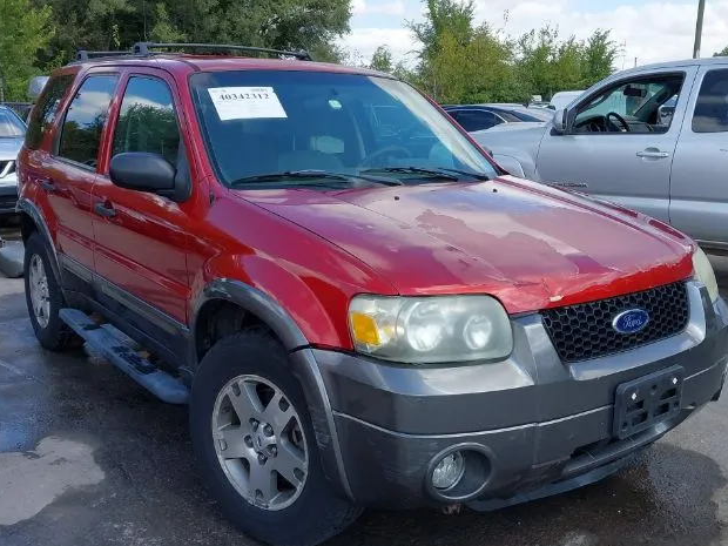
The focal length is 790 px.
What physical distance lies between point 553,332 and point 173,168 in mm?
1697

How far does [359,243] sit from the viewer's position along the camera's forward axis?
102 inches

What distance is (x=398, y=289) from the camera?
2379mm

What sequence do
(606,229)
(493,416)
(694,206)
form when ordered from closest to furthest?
(493,416) < (606,229) < (694,206)

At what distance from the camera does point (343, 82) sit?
3936 mm

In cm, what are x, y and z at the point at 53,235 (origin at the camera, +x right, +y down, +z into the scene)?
(-188, -23, 482)

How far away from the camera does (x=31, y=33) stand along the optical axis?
894 inches

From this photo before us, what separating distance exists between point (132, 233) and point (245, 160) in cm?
77

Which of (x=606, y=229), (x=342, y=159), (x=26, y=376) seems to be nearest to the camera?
(x=606, y=229)

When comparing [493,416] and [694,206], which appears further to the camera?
[694,206]

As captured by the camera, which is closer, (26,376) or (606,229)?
(606,229)

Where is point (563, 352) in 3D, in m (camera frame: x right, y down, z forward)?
(0.64, 0.25, 2.51)

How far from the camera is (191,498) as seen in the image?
3.32 m

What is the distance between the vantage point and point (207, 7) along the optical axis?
118 ft

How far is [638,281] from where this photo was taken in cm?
270

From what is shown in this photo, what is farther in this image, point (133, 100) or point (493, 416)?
point (133, 100)

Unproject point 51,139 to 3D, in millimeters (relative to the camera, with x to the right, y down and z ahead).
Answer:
(-1946, -834, 4928)

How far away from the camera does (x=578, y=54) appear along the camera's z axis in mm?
31397

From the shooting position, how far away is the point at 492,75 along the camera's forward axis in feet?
99.3

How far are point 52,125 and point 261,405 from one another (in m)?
2.99

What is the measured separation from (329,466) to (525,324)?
0.76 meters

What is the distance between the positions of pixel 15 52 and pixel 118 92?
21081 mm

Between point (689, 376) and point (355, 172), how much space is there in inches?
63.3
